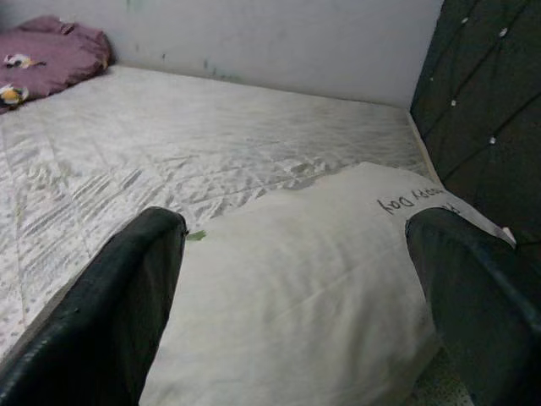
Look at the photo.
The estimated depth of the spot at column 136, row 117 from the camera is 103cm.
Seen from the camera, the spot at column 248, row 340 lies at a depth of 30cm.
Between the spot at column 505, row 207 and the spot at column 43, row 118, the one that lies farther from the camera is the spot at column 43, row 118.
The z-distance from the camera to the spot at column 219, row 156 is 88cm.
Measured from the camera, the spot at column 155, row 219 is 9cm away.
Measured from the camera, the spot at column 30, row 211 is 65cm away.
